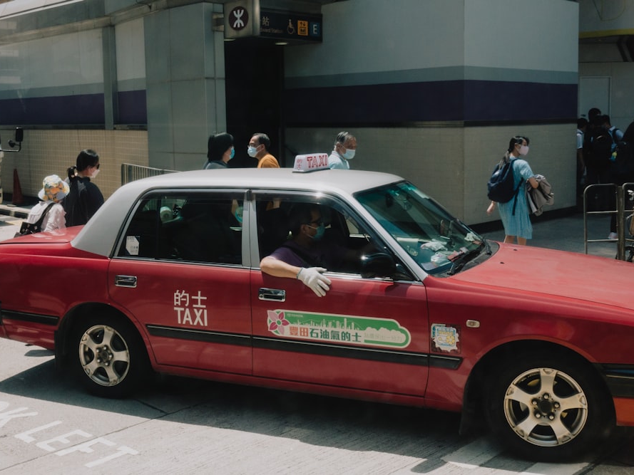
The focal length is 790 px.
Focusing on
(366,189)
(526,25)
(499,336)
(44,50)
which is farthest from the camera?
(44,50)

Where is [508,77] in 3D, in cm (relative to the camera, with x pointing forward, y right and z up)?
(1327, 320, 267)

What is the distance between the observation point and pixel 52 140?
1855 centimetres

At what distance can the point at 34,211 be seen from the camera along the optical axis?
7.24 m

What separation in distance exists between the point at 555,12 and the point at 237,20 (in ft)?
18.8

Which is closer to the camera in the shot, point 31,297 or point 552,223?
point 31,297

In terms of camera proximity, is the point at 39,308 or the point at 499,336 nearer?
the point at 499,336

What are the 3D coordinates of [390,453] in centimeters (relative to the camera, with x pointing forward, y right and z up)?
(467, 43, -128)

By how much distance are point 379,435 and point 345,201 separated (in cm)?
149

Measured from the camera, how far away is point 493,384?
4.51 meters

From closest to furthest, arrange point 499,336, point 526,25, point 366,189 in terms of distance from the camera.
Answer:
point 499,336 < point 366,189 < point 526,25

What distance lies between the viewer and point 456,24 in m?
12.3

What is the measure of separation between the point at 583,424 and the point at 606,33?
48.2 feet

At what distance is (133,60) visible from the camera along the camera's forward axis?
1582 cm

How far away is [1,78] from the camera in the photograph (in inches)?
800

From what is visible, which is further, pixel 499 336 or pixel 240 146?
pixel 240 146

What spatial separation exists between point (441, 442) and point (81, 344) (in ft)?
8.57

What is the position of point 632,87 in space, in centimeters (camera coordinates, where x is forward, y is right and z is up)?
(1848, 729, 347)

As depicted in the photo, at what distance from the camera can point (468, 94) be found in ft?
40.8

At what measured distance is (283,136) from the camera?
1558 centimetres

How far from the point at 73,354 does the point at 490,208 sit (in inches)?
205

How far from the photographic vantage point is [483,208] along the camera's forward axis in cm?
1297

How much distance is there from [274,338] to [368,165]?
30.1 feet
